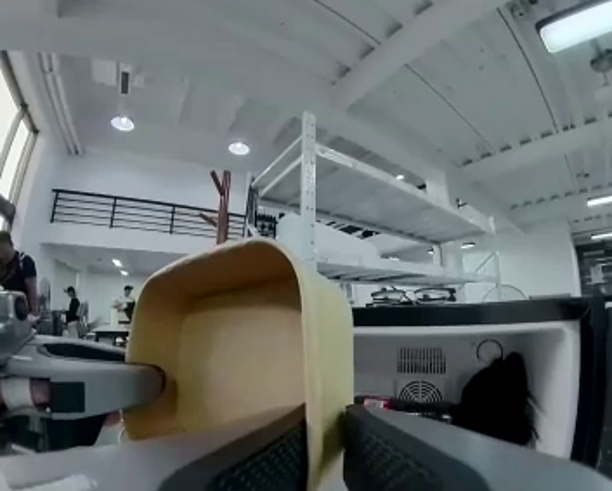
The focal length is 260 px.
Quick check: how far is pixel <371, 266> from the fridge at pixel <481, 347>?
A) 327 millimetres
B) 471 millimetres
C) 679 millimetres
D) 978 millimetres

C) 679 millimetres

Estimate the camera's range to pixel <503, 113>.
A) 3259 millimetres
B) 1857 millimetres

B) 1857 millimetres

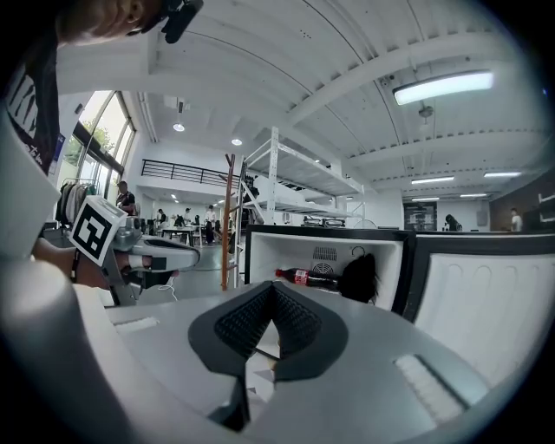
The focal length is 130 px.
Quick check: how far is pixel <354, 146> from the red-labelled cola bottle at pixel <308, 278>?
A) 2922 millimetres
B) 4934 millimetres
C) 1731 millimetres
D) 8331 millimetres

A) 2922 millimetres

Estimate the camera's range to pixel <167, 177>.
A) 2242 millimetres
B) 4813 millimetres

B) 4813 millimetres

